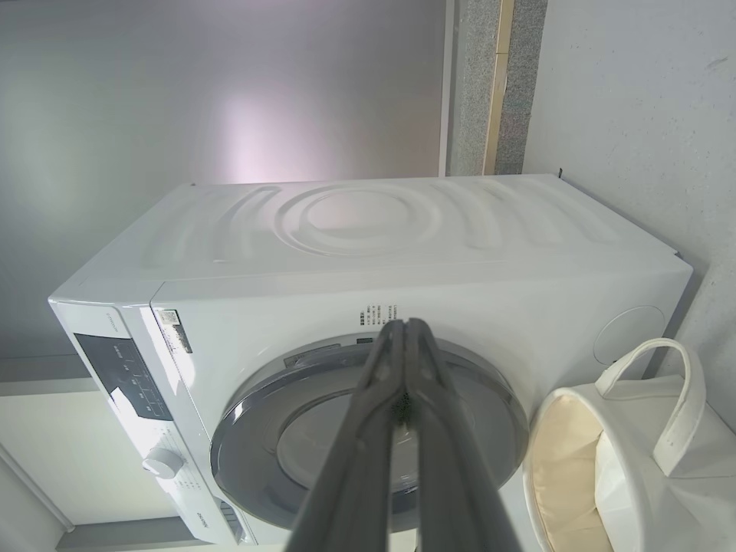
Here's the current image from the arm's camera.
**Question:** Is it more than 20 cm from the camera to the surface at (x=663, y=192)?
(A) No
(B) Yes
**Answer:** (B) Yes

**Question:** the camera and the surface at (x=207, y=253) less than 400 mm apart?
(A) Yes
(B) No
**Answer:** (B) No

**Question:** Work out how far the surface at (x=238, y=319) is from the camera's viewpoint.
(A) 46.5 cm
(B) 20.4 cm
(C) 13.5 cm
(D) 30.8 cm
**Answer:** (A) 46.5 cm

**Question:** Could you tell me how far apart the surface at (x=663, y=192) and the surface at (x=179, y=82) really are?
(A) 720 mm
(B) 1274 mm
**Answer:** (B) 1274 mm

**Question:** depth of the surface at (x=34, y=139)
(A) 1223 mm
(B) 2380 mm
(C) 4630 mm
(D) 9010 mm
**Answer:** (A) 1223 mm

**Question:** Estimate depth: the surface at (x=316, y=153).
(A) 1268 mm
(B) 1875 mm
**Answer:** (A) 1268 mm

